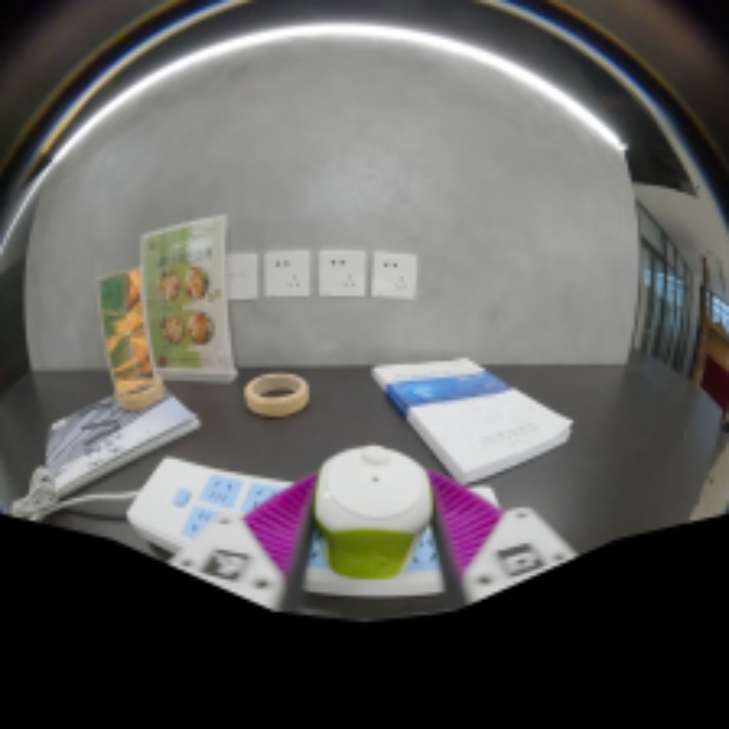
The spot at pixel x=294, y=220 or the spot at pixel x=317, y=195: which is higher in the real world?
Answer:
spot at pixel x=317, y=195
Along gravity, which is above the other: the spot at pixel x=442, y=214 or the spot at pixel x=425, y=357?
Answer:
spot at pixel x=442, y=214
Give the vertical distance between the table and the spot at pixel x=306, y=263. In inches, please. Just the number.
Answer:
8.2
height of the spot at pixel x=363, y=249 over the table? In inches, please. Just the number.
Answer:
9.4
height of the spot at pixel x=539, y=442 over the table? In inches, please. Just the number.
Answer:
0.8
